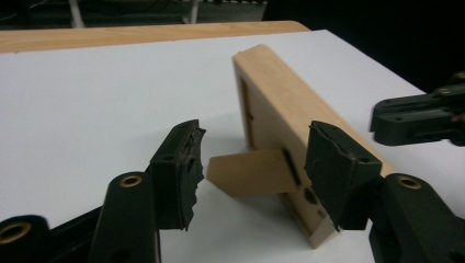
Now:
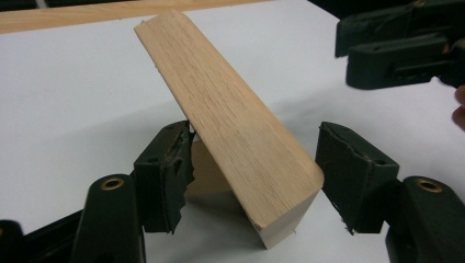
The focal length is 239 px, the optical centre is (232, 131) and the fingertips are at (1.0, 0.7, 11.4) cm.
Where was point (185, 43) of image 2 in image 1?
[278, 72]
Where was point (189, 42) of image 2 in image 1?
[281, 71]
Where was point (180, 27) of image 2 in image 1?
[271, 59]
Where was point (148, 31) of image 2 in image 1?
[245, 60]
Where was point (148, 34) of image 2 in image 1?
[245, 63]
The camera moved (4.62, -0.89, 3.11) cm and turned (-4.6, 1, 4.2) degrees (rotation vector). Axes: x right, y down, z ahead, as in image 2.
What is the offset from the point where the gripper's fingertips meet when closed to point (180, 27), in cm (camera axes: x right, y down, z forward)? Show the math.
Match in image 1: (271, 59)
Lens distortion: small
Corrected for the turn = (271, 59) rotated by (4.6, -1, -4.2) degrees = (262, 35)
Disparity in x = 262 - 180 = 82 px
Pixels from centre = 262 - 232 = 30 px
Depth = (focal length * move right - pixels from centre * move ahead) / disparity = (239 * 4.62 - 30 * 3.11) / 82 = (1104.18 - 93.3) / 82 = 1010.88 / 82 = 12.3 cm
Right of the camera = (x - centre x) * depth / focal length = (180 - 232) * 12.3 / 239 = -2.7 cm
Down from the camera = (y - centre y) * depth / focal length = (27 - 131) * 12.3 / 239 = -5.4 cm
From the fingertips = (right, down, depth) - fingertips = (-2.7, -5.4, 12.3) - (1.0, 0.7, 11.4) = (-3.7, -6.1, 0.9) cm
Would the fingertips close on that exact spot? no
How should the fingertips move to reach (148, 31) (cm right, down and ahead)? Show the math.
Match in image 1: (245, 60)
Lens distortion: small
Corrected for the turn = (245, 60) rotated by (4.6, -1, -4.2) degrees = (235, 38)
Disparity in x = 235 - 148 = 87 px
Pixels from centre = 235 - 232 = 3 px
Depth = (focal length * move right - pixels from centre * move ahead) / disparity = (239 * 4.62 - 3 * 3.11) / 87 = (1104.18 - 9.33) / 87 = 1094.85 / 87 = 12.6 cm
Right of the camera = (x - centre x) * depth / focal length = (148 - 232) * 12.6 / 239 = -4.4 cm
Down from the camera = (y - centre y) * depth / focal length = (31 - 131) * 12.6 / 239 = -5.3 cm
From the fingertips = (right, down, depth) - fingertips = (-4.4, -5.3, 12.6) - (1.0, 0.7, 11.4) = (-5.4, -6.0, 1.2) cm
Would the fingertips close on that exact spot? no
